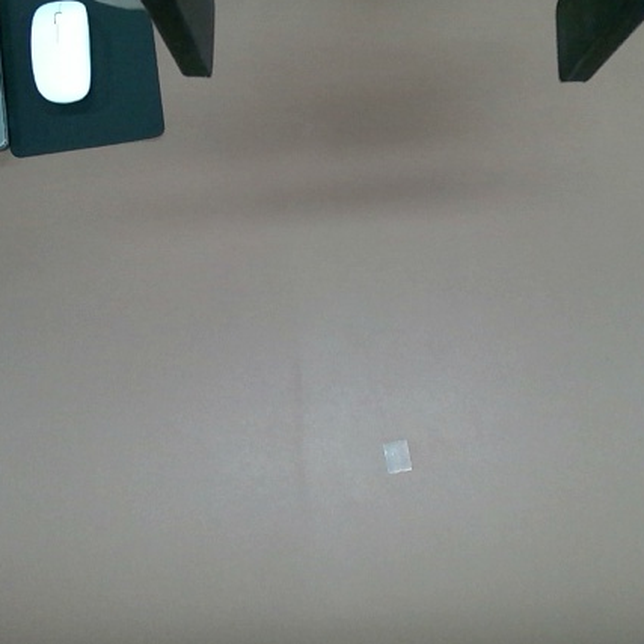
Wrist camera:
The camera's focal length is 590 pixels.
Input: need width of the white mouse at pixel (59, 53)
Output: 0.061m
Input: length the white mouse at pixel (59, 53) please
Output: 0.112m
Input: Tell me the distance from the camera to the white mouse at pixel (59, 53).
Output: 0.605m
